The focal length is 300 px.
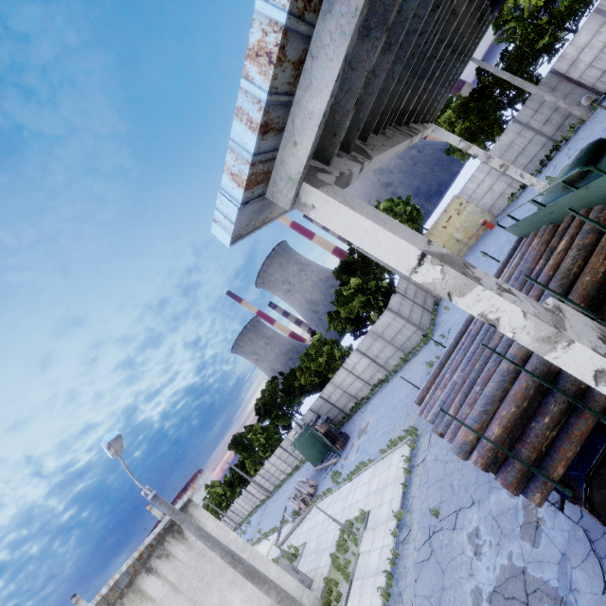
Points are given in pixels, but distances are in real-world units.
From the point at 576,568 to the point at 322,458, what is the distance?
1050 inches

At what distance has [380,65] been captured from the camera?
12.5 ft

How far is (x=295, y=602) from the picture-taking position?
910cm

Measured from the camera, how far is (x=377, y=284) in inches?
1065

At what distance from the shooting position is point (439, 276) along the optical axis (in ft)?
9.80

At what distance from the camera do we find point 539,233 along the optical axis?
7.37 metres

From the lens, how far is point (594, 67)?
62.2 feet

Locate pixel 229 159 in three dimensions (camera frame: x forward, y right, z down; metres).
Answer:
(2.64, -0.64, -1.25)

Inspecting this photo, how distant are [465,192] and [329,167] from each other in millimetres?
26288

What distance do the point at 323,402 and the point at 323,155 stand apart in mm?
32031

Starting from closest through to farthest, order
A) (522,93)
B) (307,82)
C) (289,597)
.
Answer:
(307,82), (289,597), (522,93)

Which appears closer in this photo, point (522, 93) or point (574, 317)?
point (574, 317)

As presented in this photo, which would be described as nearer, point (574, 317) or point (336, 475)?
point (574, 317)

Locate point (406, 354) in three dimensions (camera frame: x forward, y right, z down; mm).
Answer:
(24781, 8480, 4221)

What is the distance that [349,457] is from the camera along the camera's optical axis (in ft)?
77.2

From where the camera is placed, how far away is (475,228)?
26.2 metres

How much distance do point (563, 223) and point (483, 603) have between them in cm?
917

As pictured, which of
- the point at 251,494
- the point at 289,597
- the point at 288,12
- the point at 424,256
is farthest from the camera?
the point at 251,494

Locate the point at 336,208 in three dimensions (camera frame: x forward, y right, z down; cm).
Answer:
(309, 34, -96)

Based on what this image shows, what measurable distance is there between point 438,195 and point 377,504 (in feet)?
267

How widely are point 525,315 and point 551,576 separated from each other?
7398 mm

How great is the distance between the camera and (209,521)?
46.8ft

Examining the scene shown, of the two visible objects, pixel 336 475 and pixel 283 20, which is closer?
pixel 283 20
